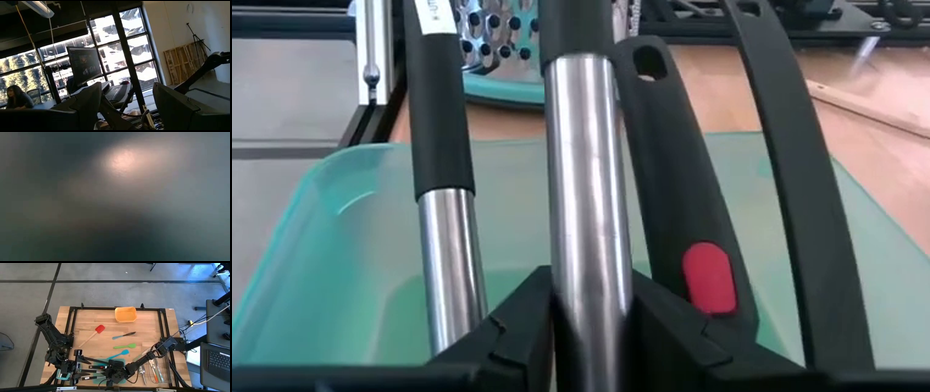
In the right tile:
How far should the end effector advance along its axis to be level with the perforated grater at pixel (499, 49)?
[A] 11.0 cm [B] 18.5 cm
B
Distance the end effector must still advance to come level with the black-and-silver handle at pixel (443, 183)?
1.7 cm.
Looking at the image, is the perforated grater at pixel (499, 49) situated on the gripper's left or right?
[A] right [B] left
B
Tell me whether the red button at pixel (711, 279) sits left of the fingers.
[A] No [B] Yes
A
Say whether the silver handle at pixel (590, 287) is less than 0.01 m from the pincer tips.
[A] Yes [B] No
B
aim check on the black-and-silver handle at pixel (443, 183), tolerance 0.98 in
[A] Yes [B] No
B
